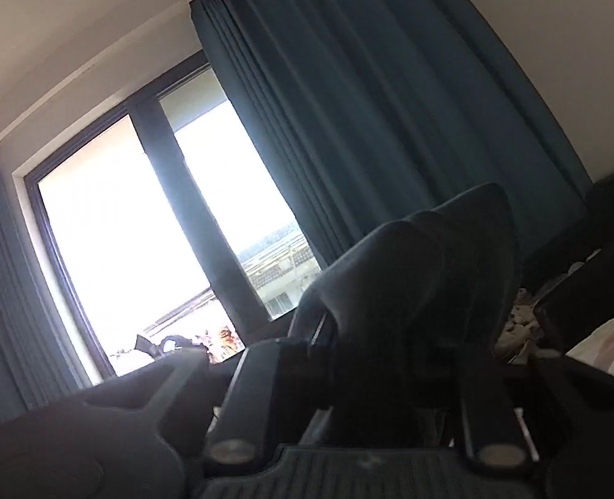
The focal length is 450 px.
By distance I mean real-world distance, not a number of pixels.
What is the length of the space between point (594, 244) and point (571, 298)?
2.574ft

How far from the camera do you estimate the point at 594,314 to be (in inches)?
39.14

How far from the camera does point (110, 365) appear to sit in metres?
2.140

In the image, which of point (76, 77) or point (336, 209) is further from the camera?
point (76, 77)

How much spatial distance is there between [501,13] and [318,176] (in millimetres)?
1057

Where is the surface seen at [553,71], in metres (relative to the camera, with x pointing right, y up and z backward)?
(0.979, 0.712, -1.546)

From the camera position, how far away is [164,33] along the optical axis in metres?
2.054

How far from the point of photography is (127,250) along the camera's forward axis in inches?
84.81

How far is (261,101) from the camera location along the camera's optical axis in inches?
72.31

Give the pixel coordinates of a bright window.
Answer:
(134, 236)

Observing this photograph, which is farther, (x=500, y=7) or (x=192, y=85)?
(x=192, y=85)

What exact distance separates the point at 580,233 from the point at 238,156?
156.3 cm

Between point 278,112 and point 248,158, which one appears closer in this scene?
point 278,112

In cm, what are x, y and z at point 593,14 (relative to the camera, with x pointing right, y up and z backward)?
(89.9, 74.8, -110.6)

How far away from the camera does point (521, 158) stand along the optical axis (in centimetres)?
176.1

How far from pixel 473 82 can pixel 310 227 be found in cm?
94.8

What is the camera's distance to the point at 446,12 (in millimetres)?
1824

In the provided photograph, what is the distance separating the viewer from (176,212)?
2090mm
